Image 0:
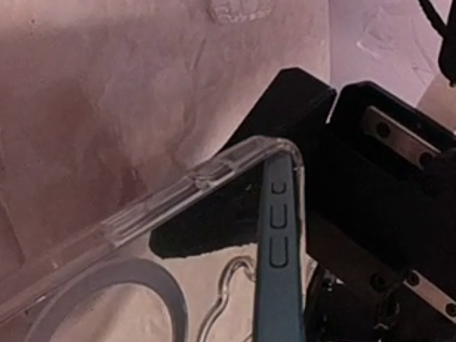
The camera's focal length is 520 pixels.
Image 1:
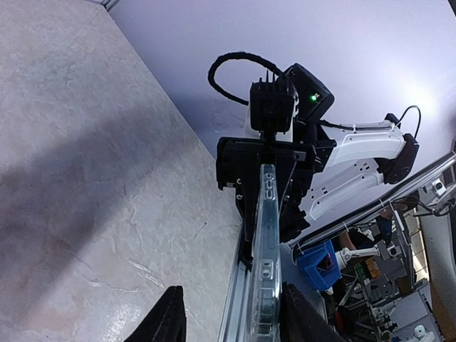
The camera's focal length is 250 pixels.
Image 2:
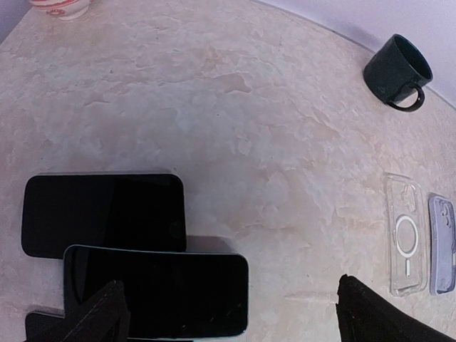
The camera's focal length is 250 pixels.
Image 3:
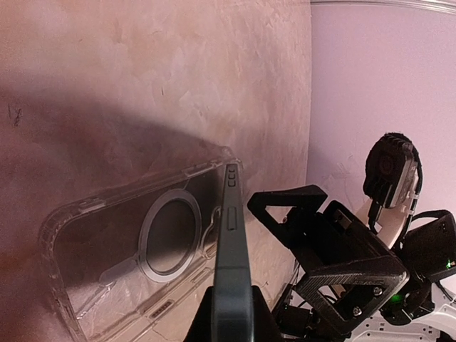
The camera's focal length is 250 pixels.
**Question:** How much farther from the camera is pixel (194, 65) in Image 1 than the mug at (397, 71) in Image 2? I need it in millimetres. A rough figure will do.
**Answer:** 384 mm

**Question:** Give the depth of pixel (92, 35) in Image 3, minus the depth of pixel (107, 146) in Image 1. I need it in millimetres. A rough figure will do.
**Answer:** -261 mm

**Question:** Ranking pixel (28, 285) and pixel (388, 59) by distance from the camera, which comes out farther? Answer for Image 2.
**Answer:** pixel (388, 59)

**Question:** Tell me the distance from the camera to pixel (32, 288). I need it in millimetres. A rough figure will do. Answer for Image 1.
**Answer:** 154 mm

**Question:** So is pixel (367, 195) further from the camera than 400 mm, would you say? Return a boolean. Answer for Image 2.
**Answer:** false

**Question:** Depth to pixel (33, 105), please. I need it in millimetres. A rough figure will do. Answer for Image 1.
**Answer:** 243 mm

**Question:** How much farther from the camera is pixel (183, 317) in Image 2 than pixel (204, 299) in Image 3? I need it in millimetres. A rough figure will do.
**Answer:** 84 mm

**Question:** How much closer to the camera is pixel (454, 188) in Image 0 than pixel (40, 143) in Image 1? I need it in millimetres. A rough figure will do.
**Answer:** 74 mm

